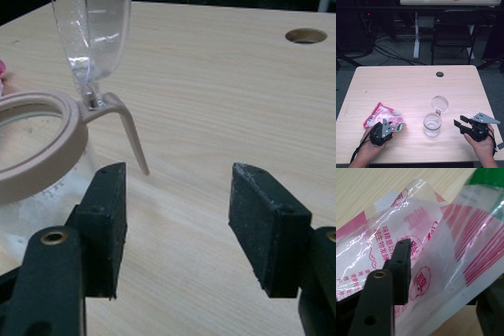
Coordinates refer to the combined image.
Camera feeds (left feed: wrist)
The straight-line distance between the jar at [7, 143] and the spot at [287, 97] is 0.26 m.
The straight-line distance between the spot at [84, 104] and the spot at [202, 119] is 0.15 m.
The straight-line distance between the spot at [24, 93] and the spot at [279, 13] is 0.42 m.
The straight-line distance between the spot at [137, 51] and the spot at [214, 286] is 0.34 m.
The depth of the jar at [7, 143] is 0.18 m.
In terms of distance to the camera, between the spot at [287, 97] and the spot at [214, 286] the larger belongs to the spot at [287, 97].
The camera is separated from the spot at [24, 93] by 0.18 m.
